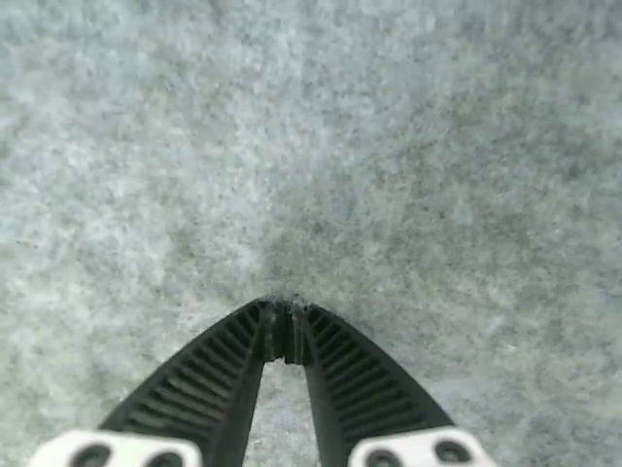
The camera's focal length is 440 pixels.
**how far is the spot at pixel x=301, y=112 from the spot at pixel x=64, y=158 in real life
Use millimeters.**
61

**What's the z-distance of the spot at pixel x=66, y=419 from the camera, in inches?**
5.2

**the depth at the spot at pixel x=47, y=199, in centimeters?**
11.5

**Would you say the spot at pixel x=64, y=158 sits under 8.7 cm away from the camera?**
no

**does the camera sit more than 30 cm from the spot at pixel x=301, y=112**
no

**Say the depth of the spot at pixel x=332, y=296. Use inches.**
4.9

